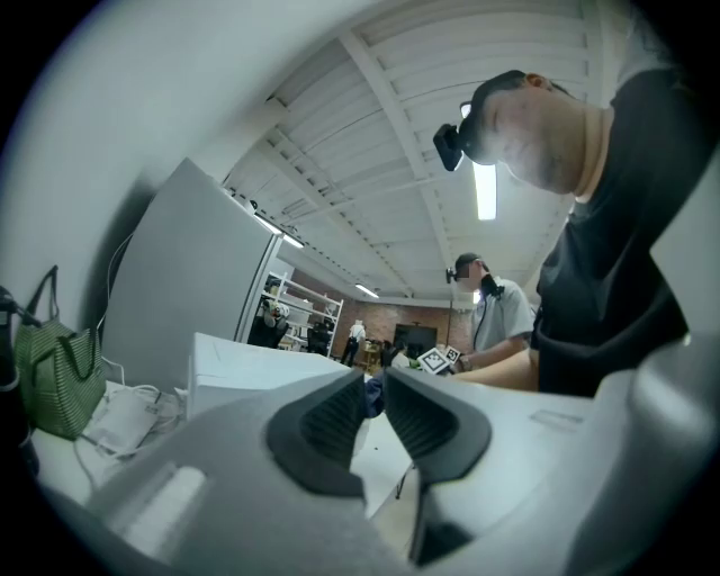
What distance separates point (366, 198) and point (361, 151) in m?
0.59

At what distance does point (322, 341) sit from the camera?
2.91 metres

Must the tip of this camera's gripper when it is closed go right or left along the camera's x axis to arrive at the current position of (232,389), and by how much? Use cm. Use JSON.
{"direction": "left", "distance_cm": 19.6}

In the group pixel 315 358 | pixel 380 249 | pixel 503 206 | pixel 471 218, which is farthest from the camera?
pixel 380 249

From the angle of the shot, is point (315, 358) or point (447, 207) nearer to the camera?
point (315, 358)

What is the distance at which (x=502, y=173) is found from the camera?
1.30m

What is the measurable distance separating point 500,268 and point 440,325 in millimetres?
1986

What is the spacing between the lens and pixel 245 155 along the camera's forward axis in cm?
171.3

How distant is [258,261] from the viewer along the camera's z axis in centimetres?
69.1

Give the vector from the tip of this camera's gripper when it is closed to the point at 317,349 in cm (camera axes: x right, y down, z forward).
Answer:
(-83.5, 102.7, 267.1)

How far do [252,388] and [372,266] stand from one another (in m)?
3.91

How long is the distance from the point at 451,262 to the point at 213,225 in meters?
3.42

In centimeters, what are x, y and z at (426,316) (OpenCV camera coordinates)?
(159.2, 77.8, 425.6)

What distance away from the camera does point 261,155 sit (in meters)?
1.55

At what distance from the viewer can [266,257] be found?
28.21 inches

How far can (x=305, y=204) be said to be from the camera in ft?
8.38

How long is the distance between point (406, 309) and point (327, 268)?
7.723ft

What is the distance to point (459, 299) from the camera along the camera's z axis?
425.0 cm

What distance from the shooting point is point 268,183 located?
222.3 centimetres

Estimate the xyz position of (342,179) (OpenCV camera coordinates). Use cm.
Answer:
(-30.4, -141.2, 200.5)

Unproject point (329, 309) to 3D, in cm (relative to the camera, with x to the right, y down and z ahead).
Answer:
(-93.7, 59.0, 426.3)

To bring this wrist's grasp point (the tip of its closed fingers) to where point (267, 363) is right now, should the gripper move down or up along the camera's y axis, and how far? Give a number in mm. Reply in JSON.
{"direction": "down", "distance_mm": 130}

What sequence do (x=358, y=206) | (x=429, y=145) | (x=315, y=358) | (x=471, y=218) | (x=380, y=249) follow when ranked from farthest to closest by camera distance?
(x=380, y=249), (x=358, y=206), (x=471, y=218), (x=429, y=145), (x=315, y=358)

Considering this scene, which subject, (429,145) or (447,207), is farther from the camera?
(447,207)

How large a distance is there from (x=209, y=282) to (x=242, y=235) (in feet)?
0.78

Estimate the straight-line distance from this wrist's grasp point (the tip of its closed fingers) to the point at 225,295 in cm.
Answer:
73.3

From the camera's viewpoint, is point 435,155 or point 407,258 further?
point 407,258
